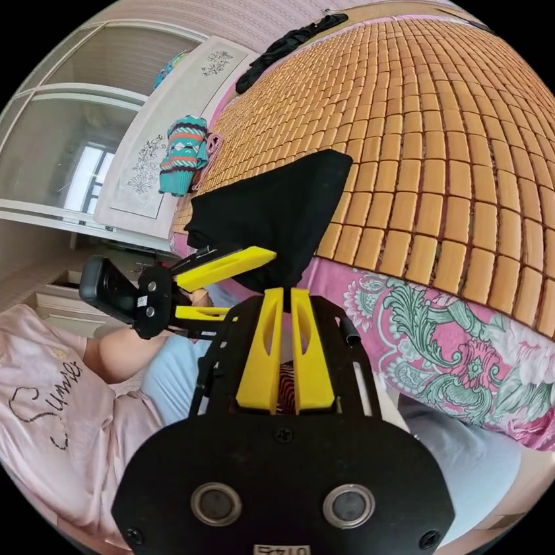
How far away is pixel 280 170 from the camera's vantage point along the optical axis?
0.27 m

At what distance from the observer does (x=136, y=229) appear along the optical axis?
1.08 m

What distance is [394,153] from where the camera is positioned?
0.16m

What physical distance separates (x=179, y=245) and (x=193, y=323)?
80.9cm

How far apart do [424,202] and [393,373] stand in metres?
0.17

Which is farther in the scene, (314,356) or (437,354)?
(437,354)

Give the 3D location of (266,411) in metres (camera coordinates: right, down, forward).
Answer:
(-0.004, 0.046, 0.054)

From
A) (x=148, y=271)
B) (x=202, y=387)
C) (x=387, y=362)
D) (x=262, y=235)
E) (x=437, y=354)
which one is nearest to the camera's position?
(x=202, y=387)

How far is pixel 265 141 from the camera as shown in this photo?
0.38 metres

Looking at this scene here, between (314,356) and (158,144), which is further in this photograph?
(158,144)

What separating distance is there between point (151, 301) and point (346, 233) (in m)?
0.22

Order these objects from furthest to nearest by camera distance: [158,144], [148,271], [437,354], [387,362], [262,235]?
[158,144] > [262,235] > [148,271] > [387,362] > [437,354]

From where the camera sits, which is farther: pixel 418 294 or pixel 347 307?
pixel 347 307

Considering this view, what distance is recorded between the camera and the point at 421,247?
133mm

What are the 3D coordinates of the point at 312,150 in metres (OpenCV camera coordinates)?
(0.053, -0.205, 0.258)

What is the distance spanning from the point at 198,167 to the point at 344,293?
795 millimetres

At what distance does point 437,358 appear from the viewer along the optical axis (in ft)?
0.36

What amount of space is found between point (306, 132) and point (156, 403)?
23.46 inches

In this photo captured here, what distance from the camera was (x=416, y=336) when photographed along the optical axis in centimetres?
12.7

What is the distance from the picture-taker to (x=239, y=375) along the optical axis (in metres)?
0.07

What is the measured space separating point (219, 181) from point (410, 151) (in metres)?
0.53

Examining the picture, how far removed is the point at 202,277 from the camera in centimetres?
17.6

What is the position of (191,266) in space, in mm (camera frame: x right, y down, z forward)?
(-89, -12, 179)
